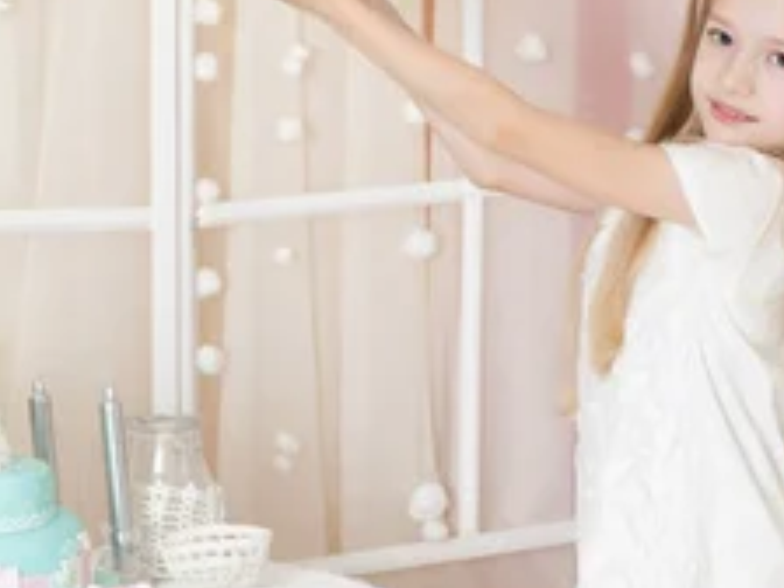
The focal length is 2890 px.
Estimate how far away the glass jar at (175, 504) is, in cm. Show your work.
Edges: (141, 416), (158, 573)
Real span ≈ 15.6 cm
Span in the image = sqrt((158 - 141)^2 + (573 - 416)^2) = 158 px
Distance from the camera = focal length * real span / span in the image = 2890 * 15.6 / 158 = 285.3 cm
